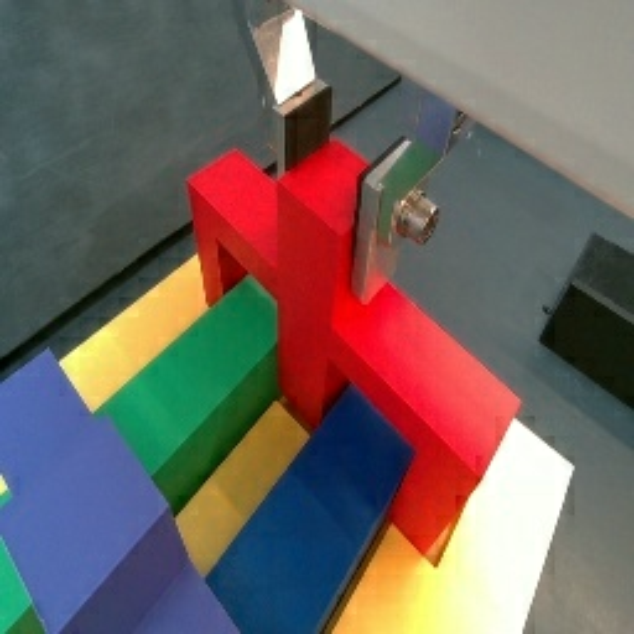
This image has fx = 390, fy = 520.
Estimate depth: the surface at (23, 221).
274 mm
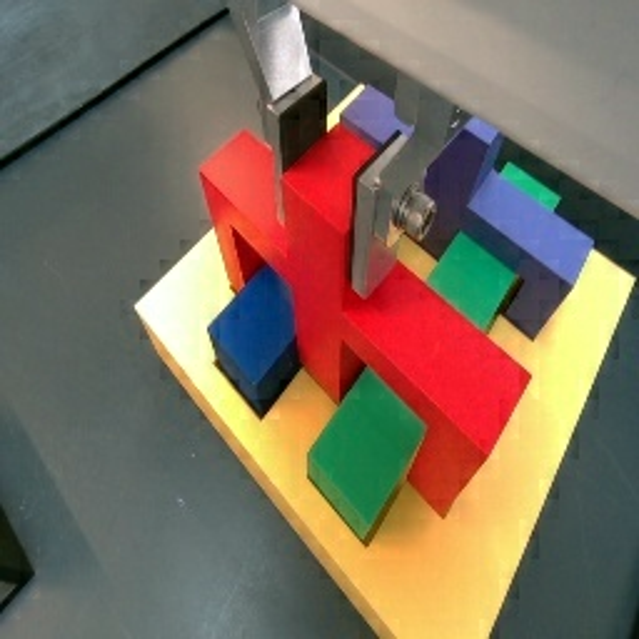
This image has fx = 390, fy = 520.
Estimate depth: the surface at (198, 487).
249 mm
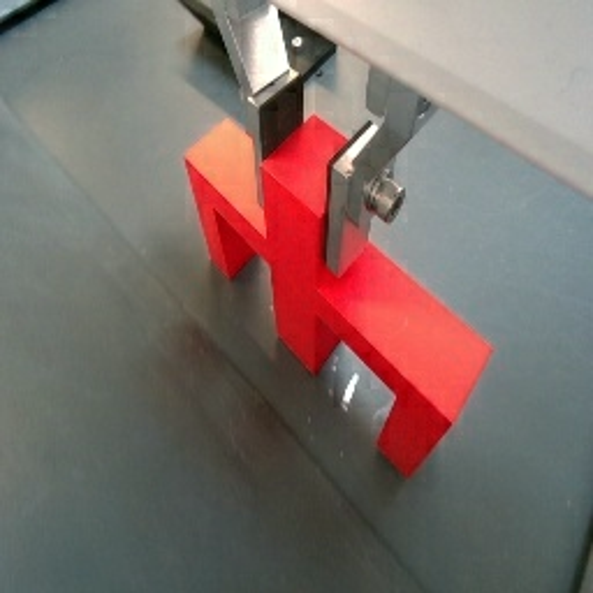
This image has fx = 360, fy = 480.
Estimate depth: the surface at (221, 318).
228 mm
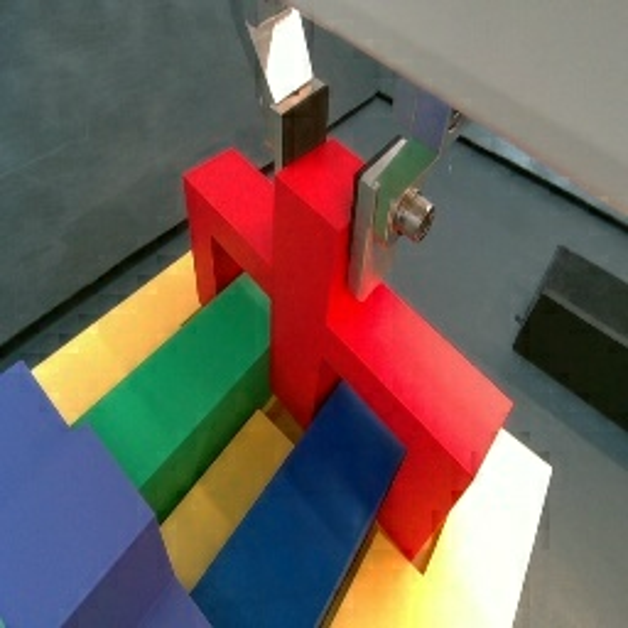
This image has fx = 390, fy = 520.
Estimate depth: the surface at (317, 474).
150 mm
